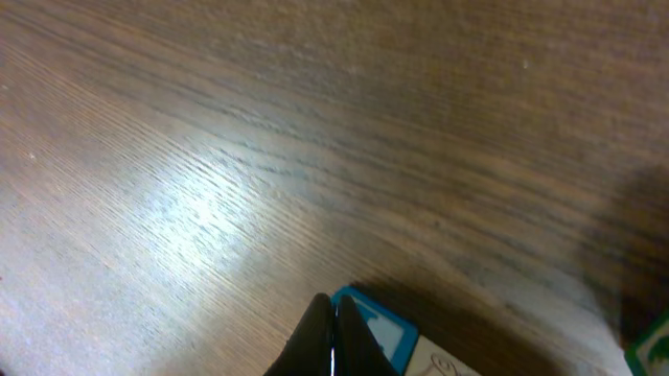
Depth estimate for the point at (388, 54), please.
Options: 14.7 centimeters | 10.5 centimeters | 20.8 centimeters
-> 10.5 centimeters
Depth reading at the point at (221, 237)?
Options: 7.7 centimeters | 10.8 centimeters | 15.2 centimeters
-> 15.2 centimeters
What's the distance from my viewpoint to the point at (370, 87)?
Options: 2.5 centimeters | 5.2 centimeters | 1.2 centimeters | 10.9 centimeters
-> 10.9 centimeters
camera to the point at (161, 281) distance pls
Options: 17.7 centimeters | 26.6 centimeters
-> 17.7 centimeters
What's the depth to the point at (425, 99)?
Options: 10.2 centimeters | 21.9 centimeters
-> 10.2 centimeters
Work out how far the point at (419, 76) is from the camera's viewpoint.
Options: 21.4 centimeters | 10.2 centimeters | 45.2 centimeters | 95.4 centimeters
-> 10.2 centimeters
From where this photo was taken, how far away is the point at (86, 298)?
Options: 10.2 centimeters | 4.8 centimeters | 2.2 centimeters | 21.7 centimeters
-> 21.7 centimeters
